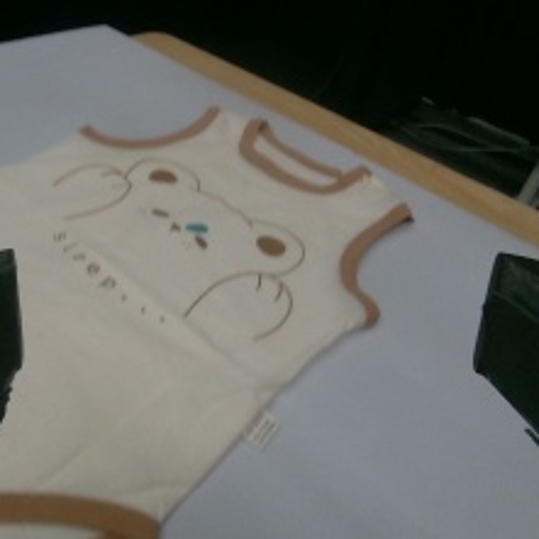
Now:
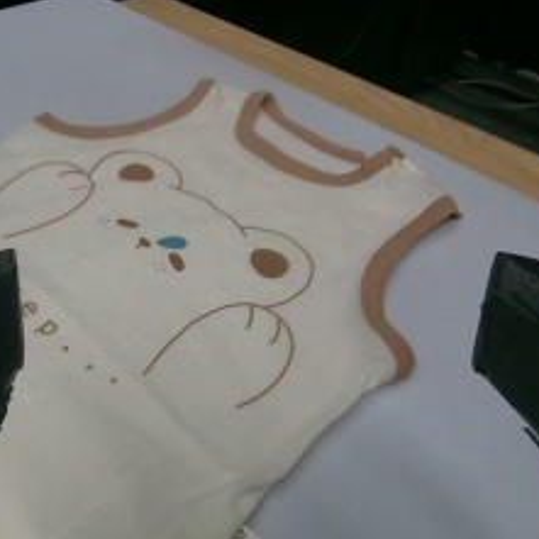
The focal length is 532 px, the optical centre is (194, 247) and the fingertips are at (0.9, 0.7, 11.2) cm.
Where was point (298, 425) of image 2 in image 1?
[298, 351]
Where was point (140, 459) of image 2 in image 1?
[185, 368]
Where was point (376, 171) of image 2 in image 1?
[350, 184]
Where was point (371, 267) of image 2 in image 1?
[347, 251]
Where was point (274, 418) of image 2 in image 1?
[281, 346]
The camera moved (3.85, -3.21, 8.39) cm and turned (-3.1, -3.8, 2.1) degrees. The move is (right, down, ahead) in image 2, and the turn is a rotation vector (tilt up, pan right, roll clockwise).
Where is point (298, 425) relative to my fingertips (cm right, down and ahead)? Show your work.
Match in image 1: (298, 351)
Lens distortion: small
With the camera's turn undone = (298, 351) rotated by (3.1, 3.8, -2.1) degrees = (337, 318)
Shift in y = 318 - 425 = -107 px
Pixels from centre = 318 - 247 = 71 px
Depth = (focal length × move down - pixels from centre × move ahead) / shift = (532 × (-3.21) - 71 × 8.39) / (-107) = (-1707.72 - 595.69) / (-107) = -2303.41 / (-107) = 21.5 cm
Right of the camera = (x - centre x) × depth / focal length = (298 - 194) × 21.5 / 532 = 4.2 cm
Down from the camera = (y - centre y) × depth / focal length = (425 - 247) × 21.5 / 532 = 7.2 cm
Offset = (right, down, depth) - fingertips = (4.2, 7.2, 21.5) - (0.9, 0.7, 11.2) = (3.3, 6.5, 10.3) cm
Between the fingers? no
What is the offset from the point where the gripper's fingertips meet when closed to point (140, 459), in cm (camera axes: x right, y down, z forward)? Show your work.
Match in image 1: (185, 368)
Lens distortion: small
With the camera's turn undone = (185, 368) rotated by (3.1, 3.8, -2.1) degrees = (224, 338)
Shift in y = 338 - 459 = -121 px
Pixels from centre = 338 - 247 = 91 px
Depth = (focal length × move down - pixels from centre × move ahead) / shift = (532 × (-3.21) - 91 × 8.39) / (-121) = (-1707.72 - 763.49) / (-121) = -2471.21 / (-121) = 20.4 cm
Right of the camera = (x - centre x) × depth / focal length = (140 - 194) × 20.4 / 532 = -2.1 cm
Down from the camera = (y - centre y) × depth / focal length = (459 - 247) × 20.4 / 532 = 8.1 cm
Offset = (right, down, depth) - fingertips = (-2.1, 8.1, 20.4) - (0.9, 0.7, 11.2) = (-3.0, 7.4, 9.2) cm
Between the fingers? no
